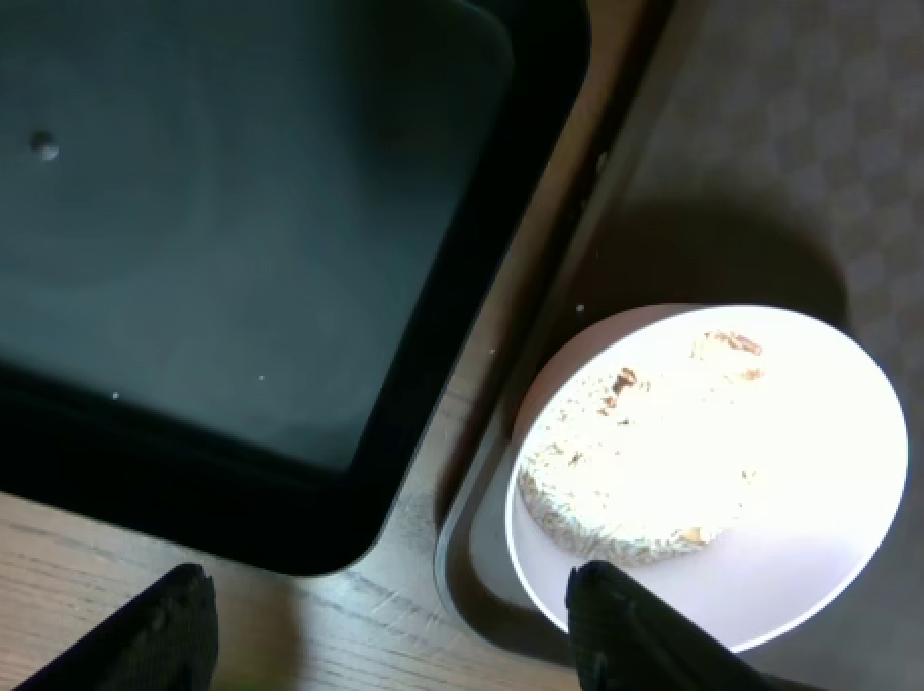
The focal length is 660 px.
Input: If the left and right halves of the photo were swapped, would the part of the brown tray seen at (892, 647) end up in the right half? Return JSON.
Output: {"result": "no"}
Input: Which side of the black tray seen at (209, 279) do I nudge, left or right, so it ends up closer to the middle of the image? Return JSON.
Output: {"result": "left"}
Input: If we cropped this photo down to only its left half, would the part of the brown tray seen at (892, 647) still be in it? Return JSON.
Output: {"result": "no"}
